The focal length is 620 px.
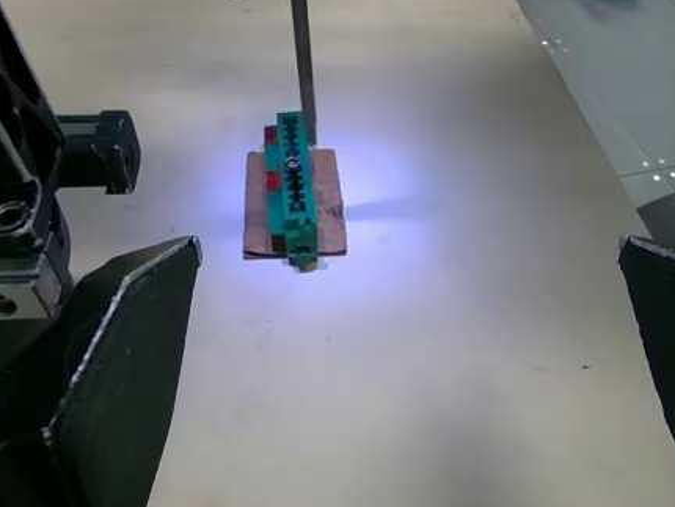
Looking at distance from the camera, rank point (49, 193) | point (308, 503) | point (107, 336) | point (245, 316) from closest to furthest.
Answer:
point (107, 336), point (49, 193), point (308, 503), point (245, 316)

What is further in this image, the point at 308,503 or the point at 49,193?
the point at 308,503

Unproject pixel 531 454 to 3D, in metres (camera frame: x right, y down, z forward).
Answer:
(0.041, 0.043, 0.132)

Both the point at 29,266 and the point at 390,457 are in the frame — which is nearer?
the point at 29,266

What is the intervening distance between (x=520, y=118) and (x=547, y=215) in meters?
0.044

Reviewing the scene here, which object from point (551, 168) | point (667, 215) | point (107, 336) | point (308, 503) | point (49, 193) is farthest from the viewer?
point (667, 215)

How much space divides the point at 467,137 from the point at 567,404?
0.091 metres

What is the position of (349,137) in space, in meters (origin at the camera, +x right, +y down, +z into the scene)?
(0.004, -0.037, 0.193)

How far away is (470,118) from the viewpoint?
20.0 centimetres

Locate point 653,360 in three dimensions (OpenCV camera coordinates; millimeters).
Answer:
(47, 16, 90)

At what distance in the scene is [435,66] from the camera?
218 millimetres

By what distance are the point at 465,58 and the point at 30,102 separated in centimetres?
16.9

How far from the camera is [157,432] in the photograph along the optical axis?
8.2cm

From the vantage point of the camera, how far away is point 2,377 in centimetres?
6.3

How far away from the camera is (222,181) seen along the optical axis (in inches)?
7.13

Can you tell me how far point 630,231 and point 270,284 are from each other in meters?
0.102

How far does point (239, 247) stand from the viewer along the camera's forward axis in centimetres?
16.6

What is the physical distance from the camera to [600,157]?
190 mm

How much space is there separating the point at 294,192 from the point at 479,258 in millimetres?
52

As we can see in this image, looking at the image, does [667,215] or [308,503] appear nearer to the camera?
[308,503]

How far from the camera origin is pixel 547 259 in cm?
16.4

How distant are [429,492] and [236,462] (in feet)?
0.132

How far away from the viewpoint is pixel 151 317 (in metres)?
0.081
